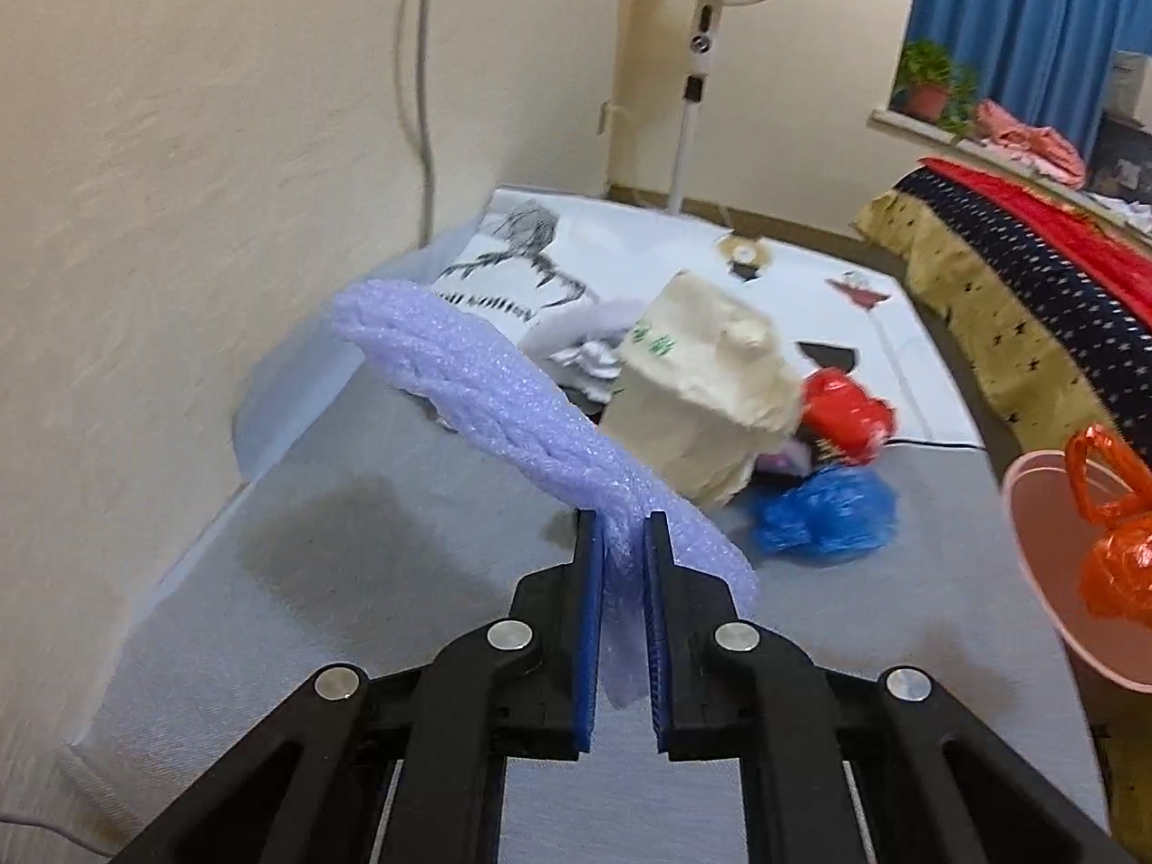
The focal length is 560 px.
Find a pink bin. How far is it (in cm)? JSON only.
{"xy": [1044, 551], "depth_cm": 42.5}
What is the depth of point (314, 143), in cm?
25.7
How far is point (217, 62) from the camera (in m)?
0.162
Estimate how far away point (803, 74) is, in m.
1.347
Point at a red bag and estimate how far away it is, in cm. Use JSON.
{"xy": [853, 421], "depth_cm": 35.1}
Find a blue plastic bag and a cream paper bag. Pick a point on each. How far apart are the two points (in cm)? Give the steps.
Blue plastic bag: at (843, 510), depth ~ 26.4 cm
Cream paper bag: at (707, 392), depth ~ 26.7 cm
Gap in the image plane ~ 9.3 cm
Depth gap = 26.7 - 26.4 = 0.3 cm
Total distance = sqrt(gap in the image plane**2 + depth gap**2) = sqrt(9.3**2 + 0.3**2) = 9.3 cm
